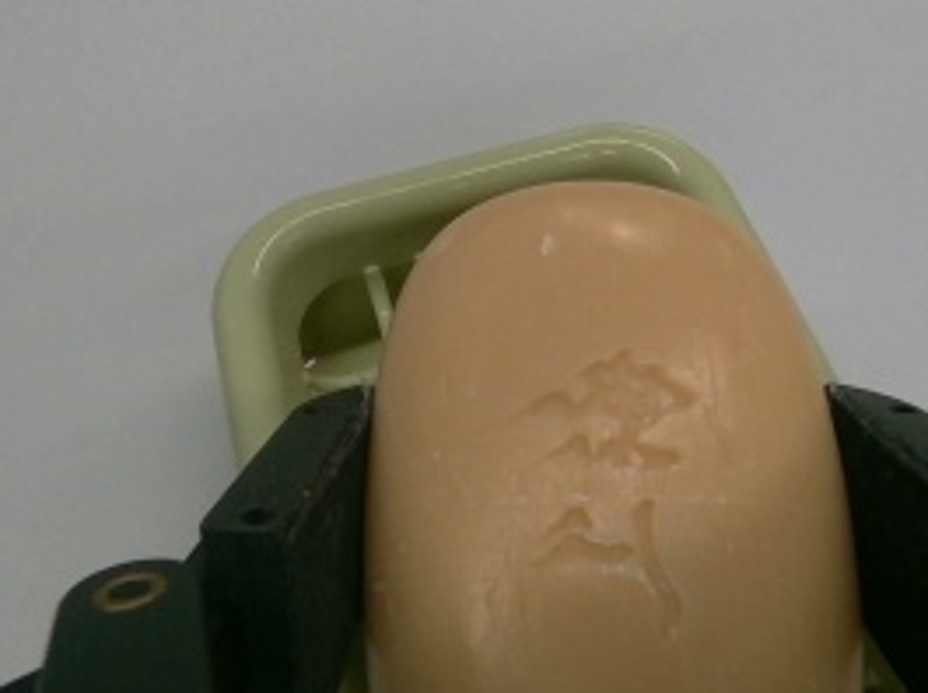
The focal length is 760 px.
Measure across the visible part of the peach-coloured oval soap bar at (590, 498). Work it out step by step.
Actual size ≈ 5.2 cm
Endpoints: (369, 498), (842, 498)
Size in the image = 842 − 369 = 473 px
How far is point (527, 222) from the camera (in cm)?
9.1
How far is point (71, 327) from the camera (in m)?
0.147
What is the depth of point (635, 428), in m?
0.078
